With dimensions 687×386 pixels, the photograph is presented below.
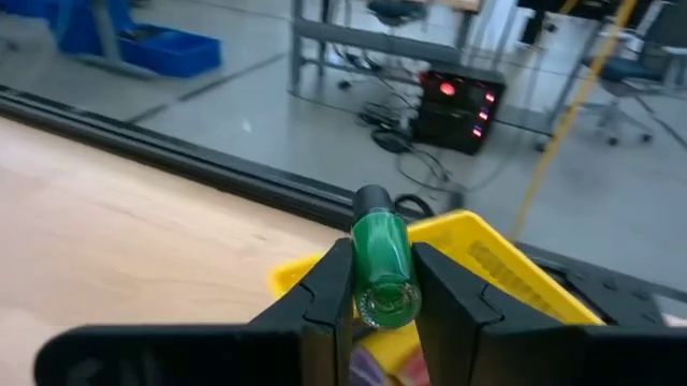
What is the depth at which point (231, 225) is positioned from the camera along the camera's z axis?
0.29 m

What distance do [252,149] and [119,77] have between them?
152.8cm

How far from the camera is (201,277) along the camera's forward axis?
0.25 metres

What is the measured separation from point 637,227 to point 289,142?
6.600ft

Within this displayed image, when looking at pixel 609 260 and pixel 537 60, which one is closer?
pixel 609 260

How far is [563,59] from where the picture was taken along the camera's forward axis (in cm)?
300.1

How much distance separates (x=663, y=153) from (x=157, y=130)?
3.68 meters

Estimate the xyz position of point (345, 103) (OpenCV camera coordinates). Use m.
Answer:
(0.000, -0.728, 2.743)

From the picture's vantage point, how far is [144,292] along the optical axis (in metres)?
0.23

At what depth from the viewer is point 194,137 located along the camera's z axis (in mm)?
2082

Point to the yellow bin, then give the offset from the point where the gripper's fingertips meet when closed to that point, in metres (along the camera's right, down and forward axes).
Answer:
(488,263), offset (0.088, 0.028, 0.128)

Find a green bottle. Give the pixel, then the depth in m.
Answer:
[383, 257], 0.093 m

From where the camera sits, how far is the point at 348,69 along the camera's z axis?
2774mm

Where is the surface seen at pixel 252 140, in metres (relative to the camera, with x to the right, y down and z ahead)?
(-0.569, -0.336, 2.135)

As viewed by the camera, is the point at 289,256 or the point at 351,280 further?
the point at 289,256

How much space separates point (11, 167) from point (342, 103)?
2.54 metres

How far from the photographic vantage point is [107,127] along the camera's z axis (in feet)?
1.23

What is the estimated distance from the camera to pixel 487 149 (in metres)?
2.38

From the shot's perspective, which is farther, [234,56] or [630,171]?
[234,56]
